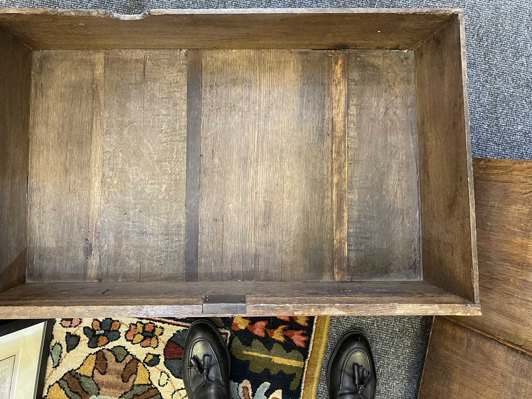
What distance separates the wooden drawer @ column 218, row 163 from the metal plate on wood @ column 224, row 304, in cm? Tell me briefly. Around 29.4 centimetres, point to point.
Please report the distance between the lens and the wooden box side panel @ column 195, row 295. (in cm) Answer in a sentence. That's 80.5 centimetres.
Please tell me the depth of the wooden drawer @ column 218, row 163 as seen from the camera. (in cm) Tell me briefly. Depth: 91.0 centimetres.
Looking at this photo, what's the depth of the metal plate on wood @ column 224, row 304, in cm? Answer in a sentence. Its depth is about 73.5 centimetres.
How far are pixel column 143, row 251 and the wooden box side panel @ column 195, row 295 from each other, in cm? Tell me briefly. Best guess: 16.3 centimetres.
Estimate the true distance between pixel column 330, row 73 and pixel column 226, row 222. (in cm) Tell me briefly. Close to 37.5 centimetres.
How far off is pixel column 261, row 175 from whoever took this picture, in cm? Answer in a sentence. The depth is 91.0 centimetres.
